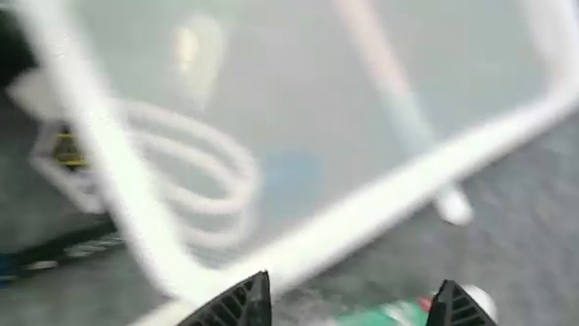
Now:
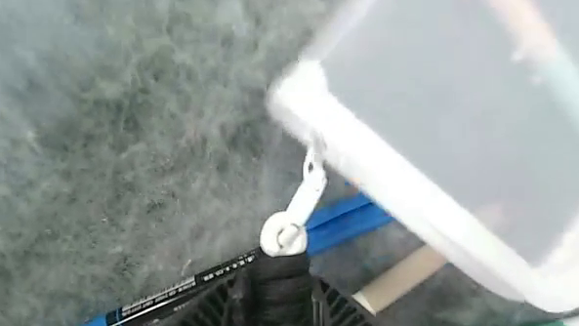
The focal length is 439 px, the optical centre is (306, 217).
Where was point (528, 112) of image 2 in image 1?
[395, 107]
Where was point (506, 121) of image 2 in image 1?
[377, 112]
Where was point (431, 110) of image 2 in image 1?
[312, 93]
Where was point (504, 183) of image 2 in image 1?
[376, 166]
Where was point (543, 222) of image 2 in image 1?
[410, 203]
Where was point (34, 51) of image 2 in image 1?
out of view
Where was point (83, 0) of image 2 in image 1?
out of view
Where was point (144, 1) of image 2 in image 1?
out of view
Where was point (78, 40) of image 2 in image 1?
out of view
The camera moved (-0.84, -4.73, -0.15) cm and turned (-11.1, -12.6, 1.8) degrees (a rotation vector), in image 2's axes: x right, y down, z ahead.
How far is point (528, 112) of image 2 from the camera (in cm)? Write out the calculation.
Same point in image 1: (395, 107)
Lens distortion: small
Without the rotation = (395, 107) rotated by (11.1, 12.6, -1.8) degrees = (508, -7)
Shift in y = -7 - 112 = -119 px
Pixels from centre = -7 - 217 = -224 px
Depth = (focal length * move down - pixels from centre * move ahead) / shift = (439 * (-4.73) - (-224) * (-0.15)) / (-119) = (-2076.47 - 33.6) / (-119) = -2110.07 / (-119) = 17.7 cm
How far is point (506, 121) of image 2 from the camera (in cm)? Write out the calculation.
Same point in image 1: (377, 112)
Lens distortion: small
Without the rotation = (377, 112) rotated by (11.1, 12.6, -1.8) degrees = (486, 1)
Shift in y = 1 - 121 = -120 px
Pixels from centre = 1 - 217 = -216 px
Depth = (focal length * move down - pixels from centre * move ahead) / shift = (439 * (-4.73) - (-216) * (-0.15)) / (-120) = (-2076.47 - 32.4) / (-120) = -2108.87 / (-120) = 17.6 cm
